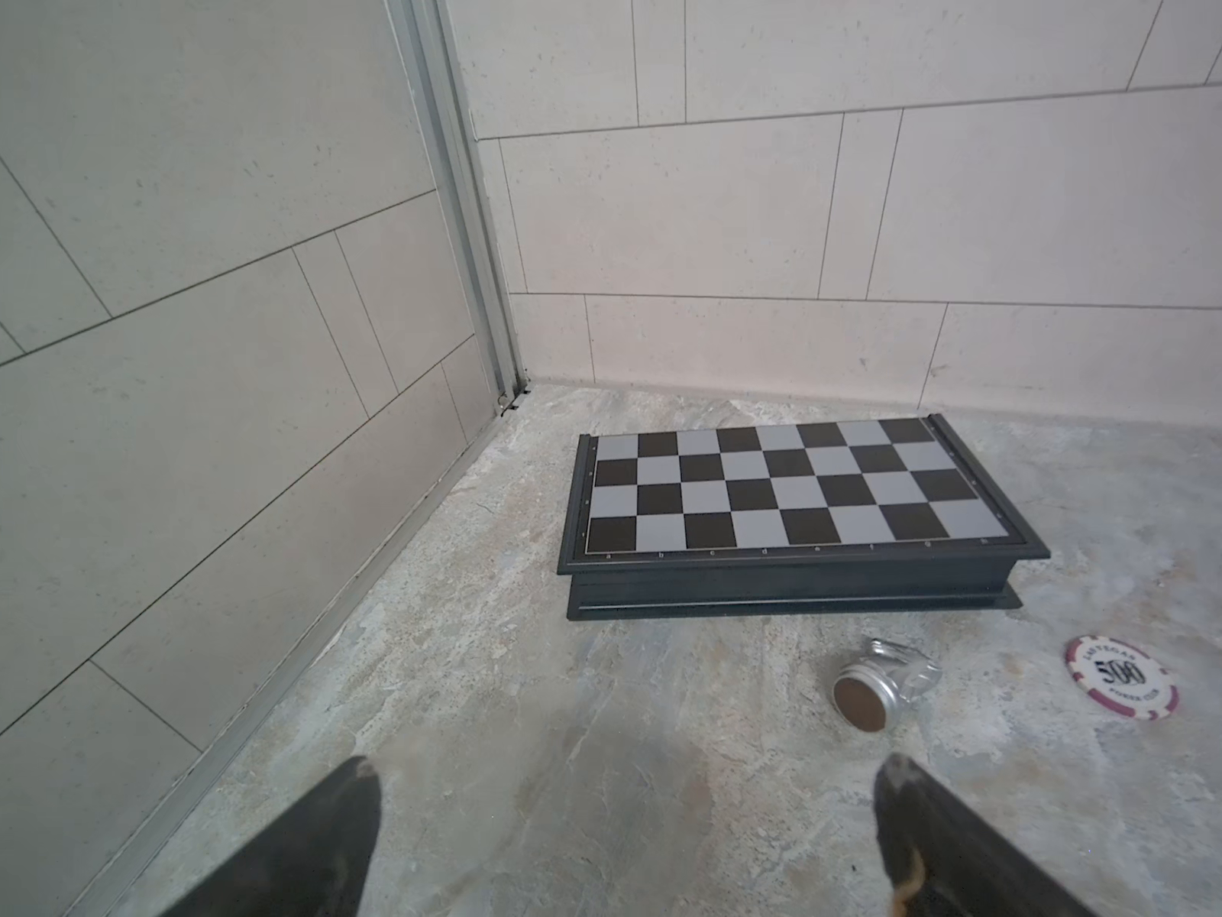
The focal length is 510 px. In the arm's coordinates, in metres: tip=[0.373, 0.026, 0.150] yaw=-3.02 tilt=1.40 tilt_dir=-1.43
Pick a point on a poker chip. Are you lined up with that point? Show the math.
Poker chip: at (1121, 677)
Going straight down, the gripper lands: below the image
Error right in the image ≈ 0.229 m
Error up in the image ≈ 0.098 m
Image right, in the arm's axes = (cos(yaw), sin(yaw)) = (cos(-3.02), sin(-3.02)) = (-0.993, -0.121)
Image up, in the arm's axes = (-sin(yaw), cos(yaw)) = (0.121, -0.993)
Move = error right × image right + error up × image up = 0.229 × (-0.993, -0.121) + 0.098 × (0.121, -0.993) = (-0.216, -0.125) m
New position = tip + move = (0.373, 0.026) + (-0.216, -0.125) = (0.157, -0.099) m
Distance to move = √((-0.216)² + (-0.125)²) = 0.250 m
Lined up (within 0.02 m)? 0.250 ≥ 0.02, so no
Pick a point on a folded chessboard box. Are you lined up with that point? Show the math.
Folded chessboard box: at (789, 509)
Going straight down, the gripper lands: below the image
Error right in the image ≈ 0.091 m
Error up in the image ≈ 0.183 m
Image right, in the arm's axes = (cos(yaw), sin(yaw)) = (cos(-3.02), sin(-3.02)) = (-0.993, -0.121)
Image up, in the arm's axes = (-sin(yaw), cos(yaw)) = (0.121, -0.993)
Move = error right × image right + error up × image up = 0.091 × (-0.993, -0.121) + 0.183 × (0.121, -0.993) = (-0.068, -0.193) m
New position = tip + move = (0.373, 0.026) + (-0.068, -0.193) = (0.305, -0.167) m
Distance to move = √((-0.068)² + (-0.193)²) = 0.205 m
Lined up (within 0.02 m)? 0.205 ≥ 0.02, so no
